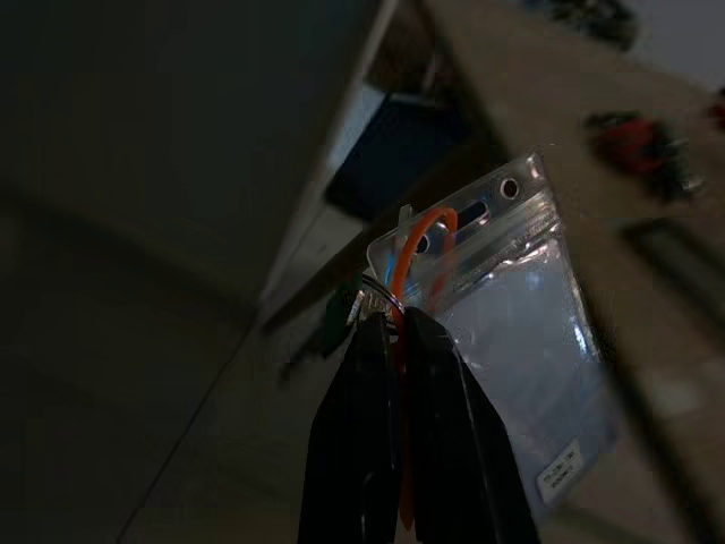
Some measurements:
| lens-to-surface at x=266, y=290 distance (millimeters) | 904 |
| real distance the surface at x=656, y=435 to the surface at x=266, y=290 (millimeters) | 792 |
| the surface at x=130, y=320 ↔ the surface at x=526, y=110 distance (millimeters) | 804 |
| point-to-point distance the surface at x=696, y=234–the surface at x=241, y=414 (millimeters) | 778 |
| nearest pick (the surface at x=696, y=234, the surface at x=656, y=435) | surface at x=656, y=435 |
| camera-to-surface at x=130, y=320 distance (millimeters) | 865 |
| camera-to-surface at x=526, y=110 distance (millimeters) | 331 |
